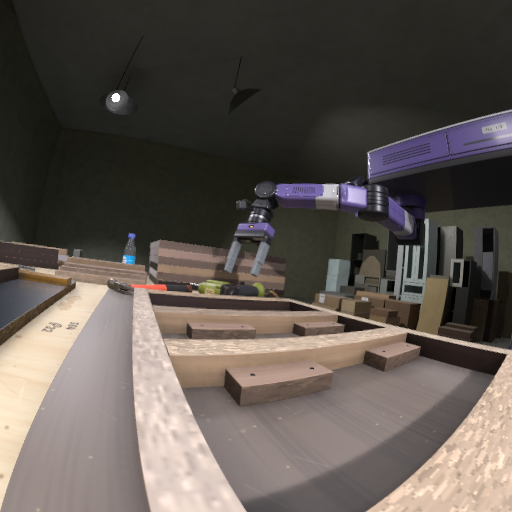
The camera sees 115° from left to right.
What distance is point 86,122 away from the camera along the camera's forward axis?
5.162 meters

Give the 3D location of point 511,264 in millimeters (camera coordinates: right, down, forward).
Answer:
(6014, 200, 3819)

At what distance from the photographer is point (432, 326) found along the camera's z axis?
323.7cm

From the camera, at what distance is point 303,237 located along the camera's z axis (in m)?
8.965

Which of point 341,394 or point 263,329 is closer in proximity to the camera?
point 341,394

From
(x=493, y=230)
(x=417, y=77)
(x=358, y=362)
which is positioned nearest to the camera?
(x=358, y=362)

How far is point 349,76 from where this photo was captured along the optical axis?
3313mm

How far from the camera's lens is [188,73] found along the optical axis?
3667 millimetres

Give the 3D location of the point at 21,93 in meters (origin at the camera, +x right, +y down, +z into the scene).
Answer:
(-4.436, -3.074, 2.600)

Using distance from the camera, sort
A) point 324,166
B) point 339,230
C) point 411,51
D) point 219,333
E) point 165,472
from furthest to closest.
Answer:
1. point 339,230
2. point 324,166
3. point 411,51
4. point 219,333
5. point 165,472

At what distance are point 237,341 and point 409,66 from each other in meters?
4.548

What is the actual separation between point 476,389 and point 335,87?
15.962 feet

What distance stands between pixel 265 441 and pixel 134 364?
96 mm

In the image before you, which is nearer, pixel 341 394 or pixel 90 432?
pixel 90 432

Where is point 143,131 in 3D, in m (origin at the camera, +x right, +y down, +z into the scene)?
(-3.088, -3.417, 5.937)

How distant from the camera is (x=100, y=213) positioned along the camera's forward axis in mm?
5972

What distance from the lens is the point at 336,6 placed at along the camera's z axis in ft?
6.451

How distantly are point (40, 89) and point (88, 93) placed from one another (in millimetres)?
1217

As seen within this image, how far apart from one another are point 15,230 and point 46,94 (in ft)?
10.555

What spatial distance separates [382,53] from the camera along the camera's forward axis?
2587 millimetres

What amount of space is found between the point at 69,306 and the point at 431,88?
16.853ft

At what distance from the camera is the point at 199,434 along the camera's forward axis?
0.286 ft
